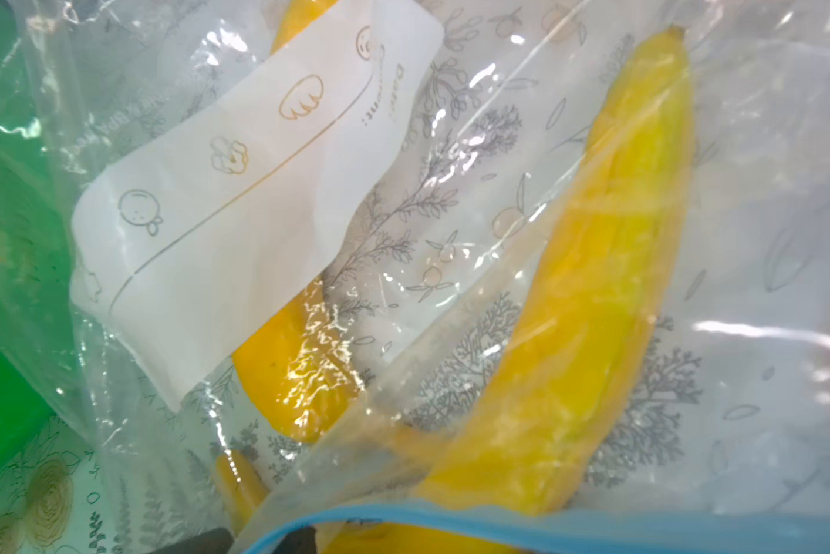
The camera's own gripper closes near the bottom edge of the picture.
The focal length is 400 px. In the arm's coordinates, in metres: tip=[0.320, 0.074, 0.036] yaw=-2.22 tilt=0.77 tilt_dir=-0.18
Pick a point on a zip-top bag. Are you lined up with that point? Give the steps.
Zip-top bag: at (452, 221)
Spot straight below the gripper: (463, 517)
Gap right in the picture ≈ -0.001 m
Gap up in the picture ≈ 0.089 m
Picture right, in the arm's axes = (cos(yaw), sin(yaw)) = (cos(-2.22), sin(-2.22)) = (-0.605, -0.797)
Picture up, in the arm's axes = (-sin(yaw), cos(yaw)) = (0.797, -0.605)
Move = gap right × picture right + gap up × picture up = -0.001 × (-0.605, -0.797) + 0.089 × (0.797, -0.605) = (0.072, -0.053) m
Goal = tip + move = (0.320, 0.074) + (0.072, -0.053) = (0.392, 0.021) m
Distance to move = √(0.072² + (-0.053)²) = 0.089 m
Lined up (within 0.02 m)? 0.089 ≥ 0.02, so no
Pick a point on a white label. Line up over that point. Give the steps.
White label: at (252, 208)
Spot straight below the gripper: (463, 517)
Gap right in the picture ≈ -0.054 m
Gap up in the picture ≈ 0.086 m
Picture right, in the arm's axes = (cos(yaw), sin(yaw)) = (cos(-2.22), sin(-2.22)) = (-0.605, -0.797)
Picture up, in the arm's axes = (-sin(yaw), cos(yaw)) = (0.797, -0.605)
Move = gap right × picture right + gap up × picture up = -0.054 × (-0.605, -0.797) + 0.086 × (0.797, -0.605) = (0.101, -0.009) m
Goal = tip + move = (0.320, 0.074) + (0.101, -0.009) = (0.421, 0.065) m
Distance to move = √(0.101² + (-0.009)²) = 0.101 m
Lined up before the move (within 0.02 m)? 0.101 ≥ 0.02, so no
